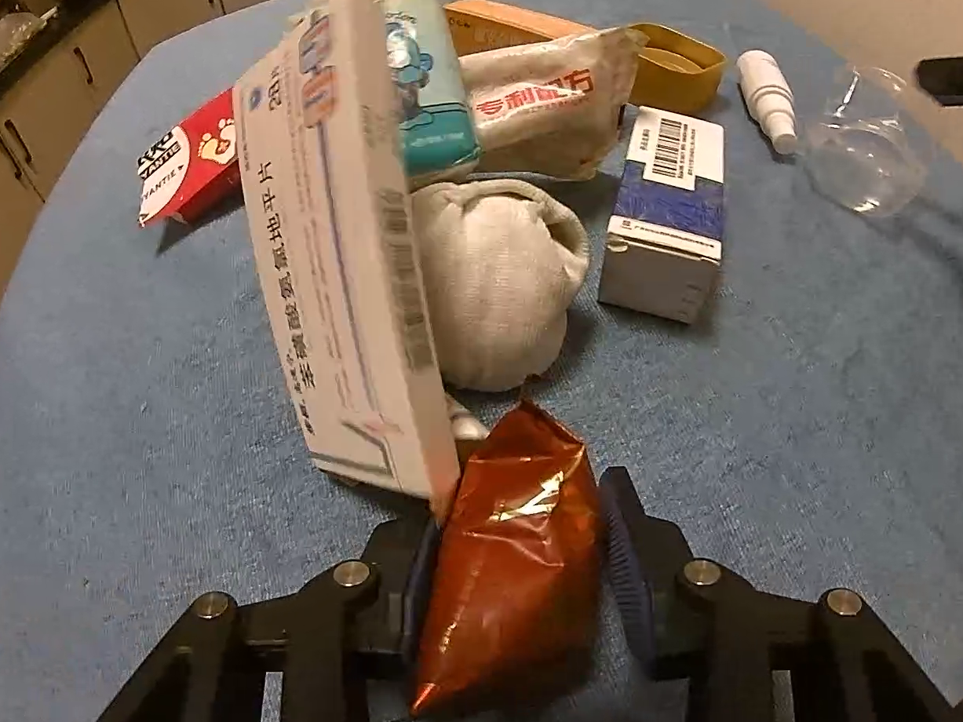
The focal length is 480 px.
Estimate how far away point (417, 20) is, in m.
0.119
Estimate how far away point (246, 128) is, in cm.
9.1
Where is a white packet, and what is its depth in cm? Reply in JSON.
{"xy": [545, 104], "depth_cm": 13.8}
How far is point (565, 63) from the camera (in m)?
0.136
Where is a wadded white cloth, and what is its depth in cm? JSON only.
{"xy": [505, 257], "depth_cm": 11.5}
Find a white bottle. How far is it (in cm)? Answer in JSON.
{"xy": [767, 93], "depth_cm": 21.8}
